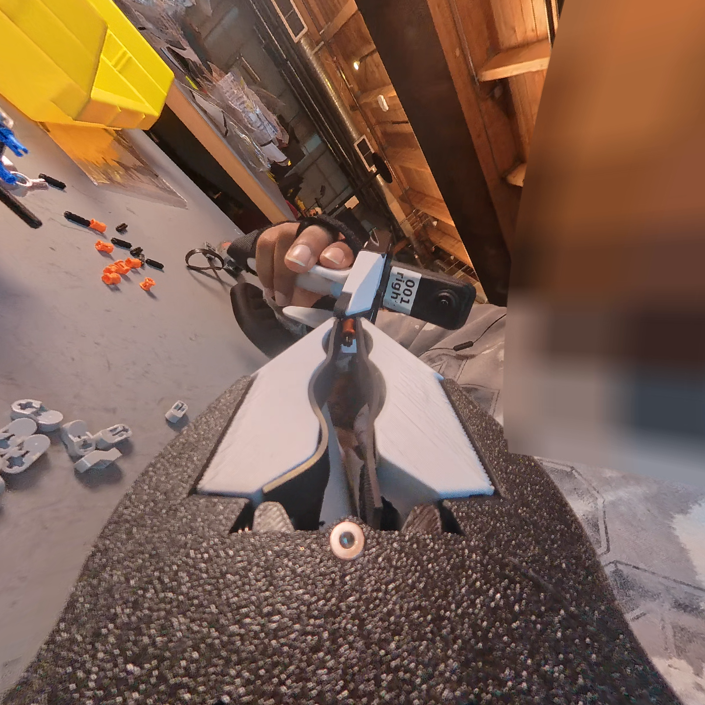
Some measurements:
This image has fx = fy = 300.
The z-distance from the camera to the surface at 79,381 is 14.6 cm.
Between the surface at 182,38 and the surface at 257,491, the more distant from the lens is the surface at 182,38.
In this photo, of the surface at 73,235 and the surface at 457,656, the one closer to the camera is the surface at 457,656.
The camera is separated from the surface at 515,489 by 6.5 cm.
In camera coordinates, the surface at 461,315 has a depth of 26.4 cm.
The distance of the surface at 257,491 from the surface at 182,38 is about 78.8 cm.
The vector from the surface at 515,489 to the surface at 73,235 has a length of 29.1 cm.
A string stretched from the surface at 457,656 to the surface at 79,381 would measure 18.4 cm.
